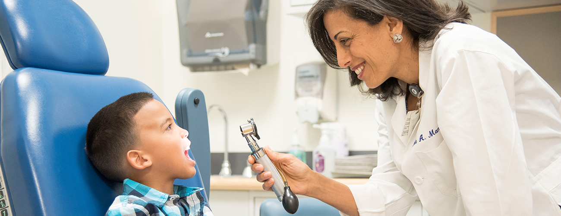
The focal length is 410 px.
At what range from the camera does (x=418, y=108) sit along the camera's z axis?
1103mm

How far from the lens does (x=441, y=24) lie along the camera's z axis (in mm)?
1032

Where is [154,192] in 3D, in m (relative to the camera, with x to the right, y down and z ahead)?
(-0.27, 0.18, 0.87)

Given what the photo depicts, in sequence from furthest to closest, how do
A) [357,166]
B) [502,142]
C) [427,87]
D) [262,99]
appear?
[262,99] > [357,166] > [427,87] > [502,142]

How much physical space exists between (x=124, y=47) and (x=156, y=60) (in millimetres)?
317

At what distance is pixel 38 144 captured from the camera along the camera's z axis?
757 mm

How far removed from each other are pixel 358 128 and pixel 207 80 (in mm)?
945

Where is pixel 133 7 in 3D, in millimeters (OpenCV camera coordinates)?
(-841, -577, 2371)

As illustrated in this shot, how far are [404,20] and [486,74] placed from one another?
0.26 meters

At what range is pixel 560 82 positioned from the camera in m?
2.00

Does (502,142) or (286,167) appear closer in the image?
(502,142)

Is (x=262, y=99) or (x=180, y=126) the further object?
(x=262, y=99)

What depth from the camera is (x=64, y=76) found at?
0.90m

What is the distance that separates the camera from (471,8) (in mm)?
2037

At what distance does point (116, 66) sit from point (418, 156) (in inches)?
66.0

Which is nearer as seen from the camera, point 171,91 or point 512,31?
point 512,31

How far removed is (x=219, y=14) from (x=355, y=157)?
40.1 inches

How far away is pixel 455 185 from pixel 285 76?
1.44 metres

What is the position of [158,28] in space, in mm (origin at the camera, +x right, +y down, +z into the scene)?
(-769, -502, 2611)

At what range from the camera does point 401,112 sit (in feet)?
3.84

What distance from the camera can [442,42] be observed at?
3.01 feet

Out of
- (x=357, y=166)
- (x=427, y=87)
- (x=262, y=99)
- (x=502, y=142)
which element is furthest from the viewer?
(x=262, y=99)

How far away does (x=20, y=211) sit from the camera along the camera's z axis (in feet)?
2.40
